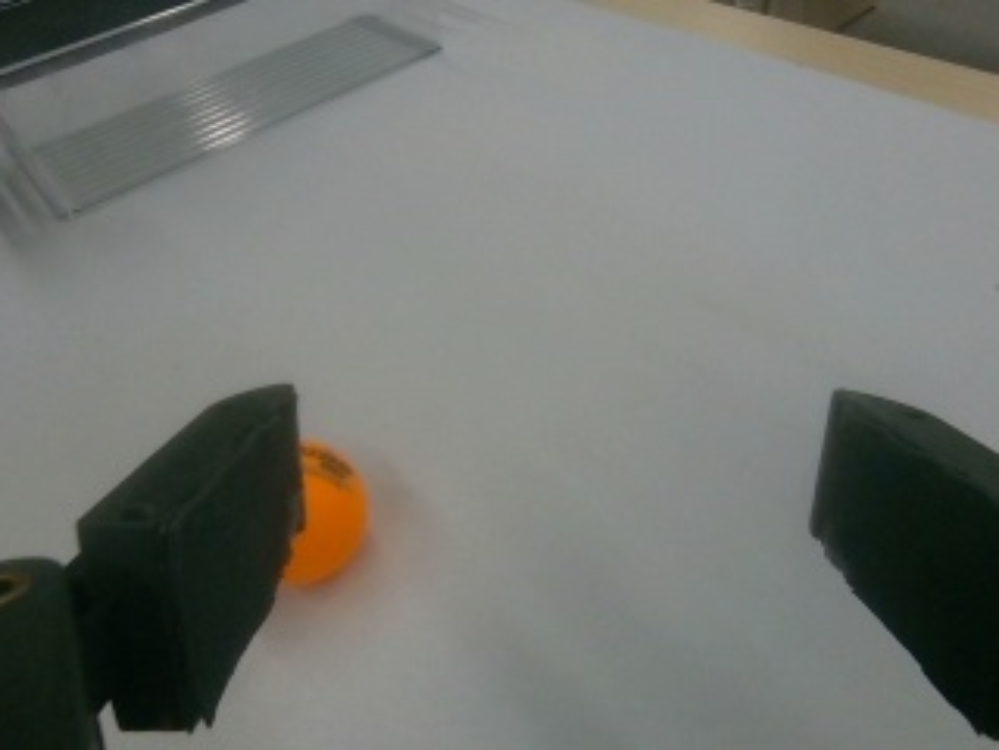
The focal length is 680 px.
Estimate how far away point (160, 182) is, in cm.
36.2
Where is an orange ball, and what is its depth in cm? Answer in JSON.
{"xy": [329, 539], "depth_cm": 17.9}
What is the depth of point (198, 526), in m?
0.067
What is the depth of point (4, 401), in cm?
26.3
